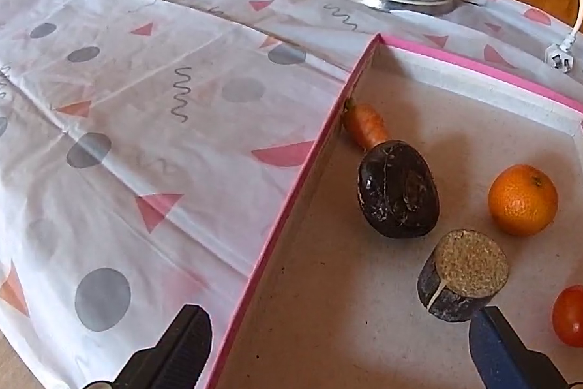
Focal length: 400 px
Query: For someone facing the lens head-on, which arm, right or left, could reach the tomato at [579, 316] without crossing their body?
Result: Left
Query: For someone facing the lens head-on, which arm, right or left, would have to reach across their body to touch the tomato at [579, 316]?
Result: Right
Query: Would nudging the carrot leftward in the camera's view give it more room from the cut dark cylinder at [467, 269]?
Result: Yes
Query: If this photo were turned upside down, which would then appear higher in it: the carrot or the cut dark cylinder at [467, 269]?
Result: The cut dark cylinder
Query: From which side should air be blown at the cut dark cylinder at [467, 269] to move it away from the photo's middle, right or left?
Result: Left
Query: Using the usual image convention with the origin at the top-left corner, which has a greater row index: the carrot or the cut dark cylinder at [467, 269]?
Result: The cut dark cylinder
